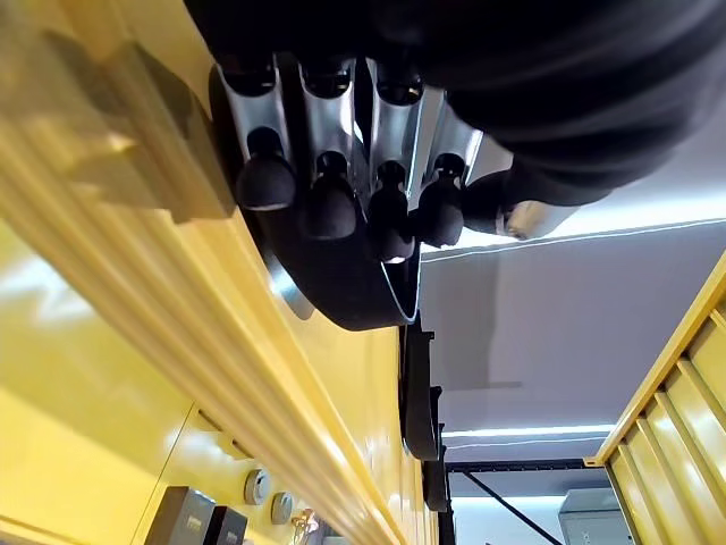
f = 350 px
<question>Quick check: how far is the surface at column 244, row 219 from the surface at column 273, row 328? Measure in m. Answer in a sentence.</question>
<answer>The surface at column 244, row 219 and the surface at column 273, row 328 are 0.036 m apart.</answer>
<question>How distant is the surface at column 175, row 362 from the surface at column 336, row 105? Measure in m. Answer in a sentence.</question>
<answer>The distance from the surface at column 336, row 105 to the surface at column 175, row 362 is 0.086 m.</answer>
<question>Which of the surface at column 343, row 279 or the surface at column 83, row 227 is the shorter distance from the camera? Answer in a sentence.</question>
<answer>Of the surface at column 343, row 279 and the surface at column 83, row 227, the shallower in depth is the surface at column 83, row 227.</answer>
